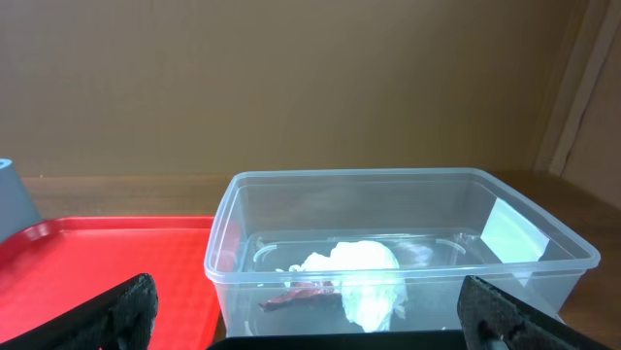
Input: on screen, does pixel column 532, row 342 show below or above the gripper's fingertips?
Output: below
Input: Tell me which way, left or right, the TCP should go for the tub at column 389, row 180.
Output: right
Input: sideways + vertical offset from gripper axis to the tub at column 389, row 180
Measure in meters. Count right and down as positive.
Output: [0.102, 0.102]
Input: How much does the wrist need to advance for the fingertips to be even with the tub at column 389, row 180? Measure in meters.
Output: 0.289
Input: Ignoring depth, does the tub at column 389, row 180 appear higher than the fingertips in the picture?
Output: yes
